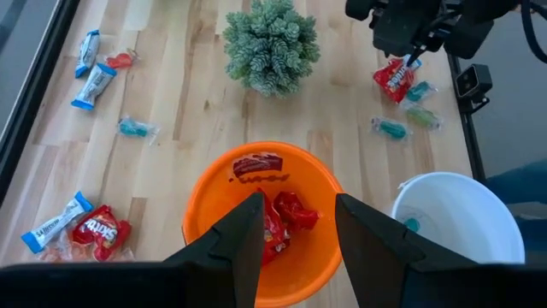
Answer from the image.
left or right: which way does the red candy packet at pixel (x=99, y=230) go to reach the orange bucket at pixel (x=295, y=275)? right
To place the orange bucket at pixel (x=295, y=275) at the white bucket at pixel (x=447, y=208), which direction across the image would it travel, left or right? right
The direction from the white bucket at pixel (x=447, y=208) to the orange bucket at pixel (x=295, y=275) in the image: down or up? down
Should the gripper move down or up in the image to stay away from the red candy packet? up
